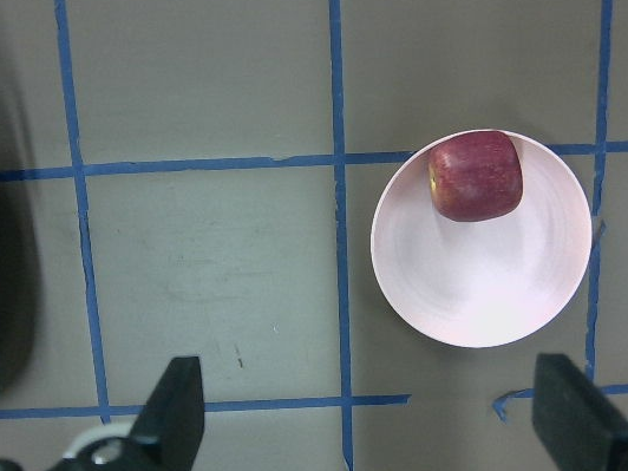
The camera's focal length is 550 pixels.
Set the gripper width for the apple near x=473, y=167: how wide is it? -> 7.1 centimetres.
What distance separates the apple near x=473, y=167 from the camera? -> 43.3 centimetres.
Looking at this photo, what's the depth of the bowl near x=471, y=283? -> 52.2 centimetres.
